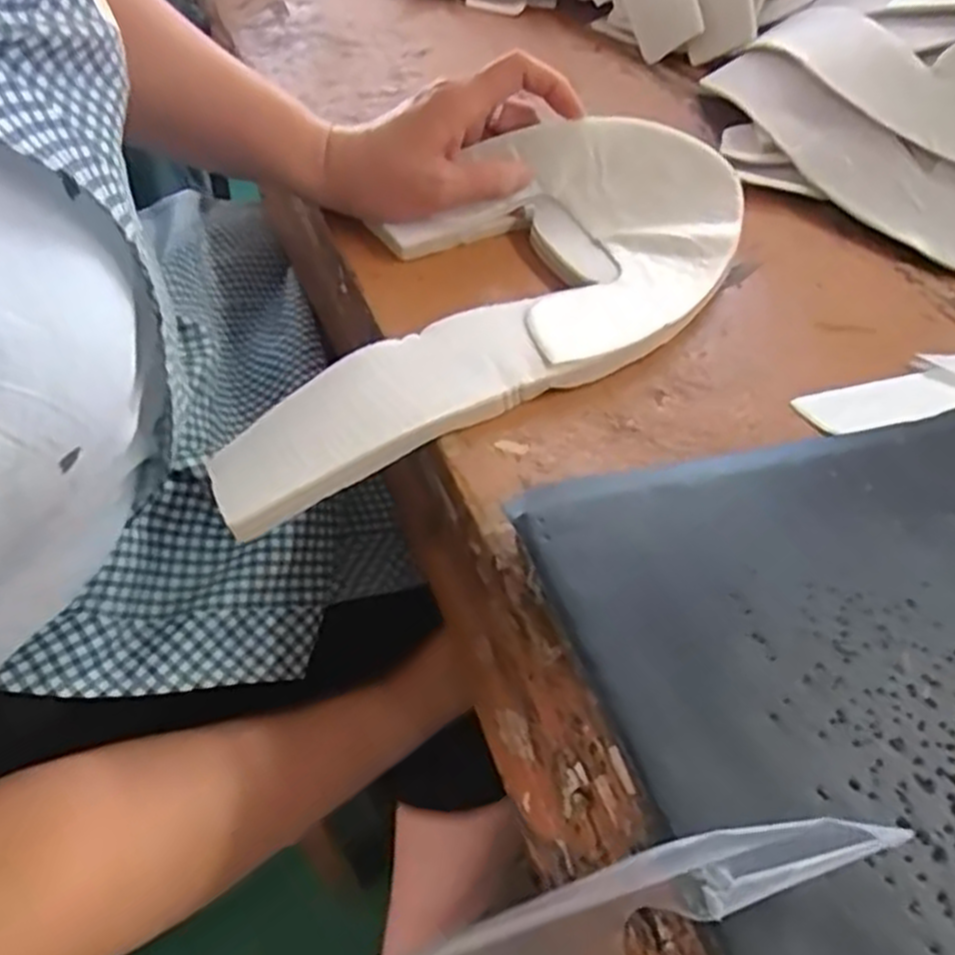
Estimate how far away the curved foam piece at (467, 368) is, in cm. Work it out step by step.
Edges: (210, 462), (744, 215)
Actual size: about 29.7 cm
Size in the image = sqrt((744 - 210)^2 + (462 - 215)^2) = 588 px
Focal length: about 800 px
Distance = focal length * actual size / size in the image = 800 * 29.7 / 588 = 40.4 cm
